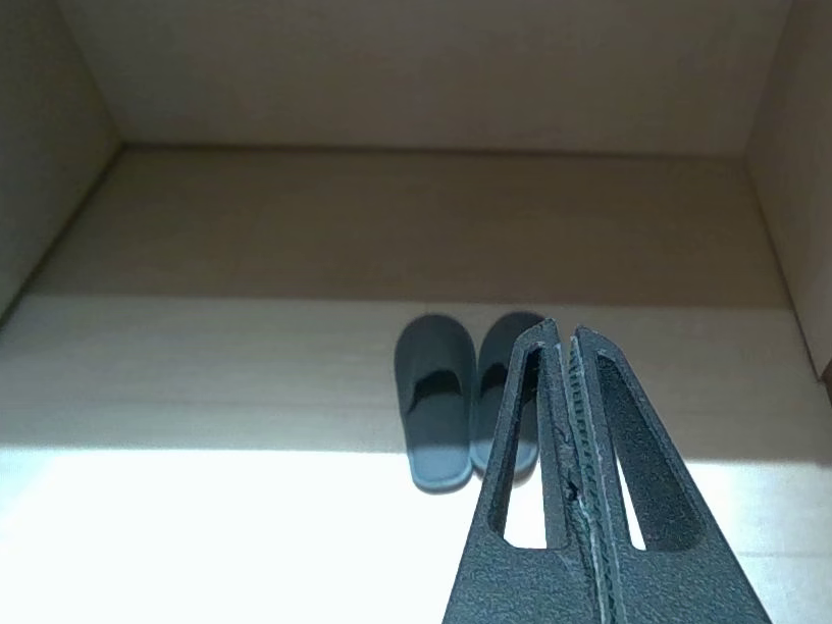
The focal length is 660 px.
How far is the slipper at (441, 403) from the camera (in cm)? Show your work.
True size: about 9.1 cm
Opposite edges: (400, 403), (469, 403)
Size in the image = 469 - 400 = 69 px
Distance = focal length * true size / size in the image = 660 * 9.1 / 69 = 87.0 cm
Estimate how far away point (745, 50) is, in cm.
107.3
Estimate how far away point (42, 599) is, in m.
0.716
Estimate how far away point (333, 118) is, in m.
1.179
